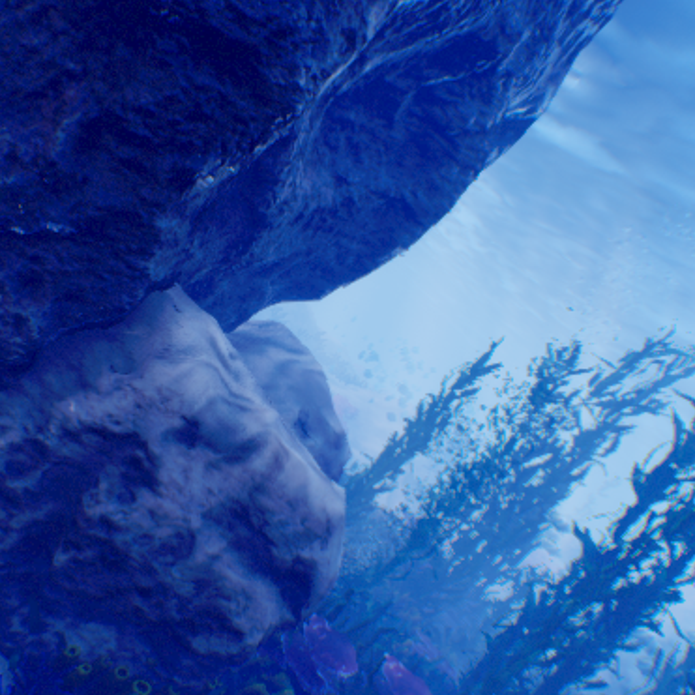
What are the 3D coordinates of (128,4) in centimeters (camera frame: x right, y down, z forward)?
(-135, -209, 351)

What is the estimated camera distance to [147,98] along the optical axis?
3.84 meters

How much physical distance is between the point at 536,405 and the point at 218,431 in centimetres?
684

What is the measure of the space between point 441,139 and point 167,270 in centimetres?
378

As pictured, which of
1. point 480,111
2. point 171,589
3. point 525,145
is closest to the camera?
point 171,589

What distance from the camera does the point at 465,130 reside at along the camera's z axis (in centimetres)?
716

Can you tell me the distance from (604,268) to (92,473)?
25906mm

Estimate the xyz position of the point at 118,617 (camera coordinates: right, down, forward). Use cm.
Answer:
(-214, 250, 529)

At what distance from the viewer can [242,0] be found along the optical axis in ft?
11.8

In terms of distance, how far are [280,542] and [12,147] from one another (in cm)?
385

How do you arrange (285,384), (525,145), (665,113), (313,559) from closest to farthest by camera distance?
(313,559), (285,384), (665,113), (525,145)

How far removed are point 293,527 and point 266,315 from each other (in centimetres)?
2568

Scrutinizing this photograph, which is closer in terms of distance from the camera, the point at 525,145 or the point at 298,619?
the point at 298,619

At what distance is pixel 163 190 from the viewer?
4.19 metres

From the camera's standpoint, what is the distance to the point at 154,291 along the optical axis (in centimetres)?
526

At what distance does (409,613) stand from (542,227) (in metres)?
20.9

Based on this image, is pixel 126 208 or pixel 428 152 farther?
pixel 428 152

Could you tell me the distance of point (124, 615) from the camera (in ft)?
16.0

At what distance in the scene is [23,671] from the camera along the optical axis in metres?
4.71

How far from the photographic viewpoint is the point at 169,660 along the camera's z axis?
17.8 feet

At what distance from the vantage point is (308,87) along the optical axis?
13.5 ft

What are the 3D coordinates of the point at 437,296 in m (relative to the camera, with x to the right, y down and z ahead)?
(10.10, -6.01, 73.96)

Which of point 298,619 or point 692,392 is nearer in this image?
point 298,619
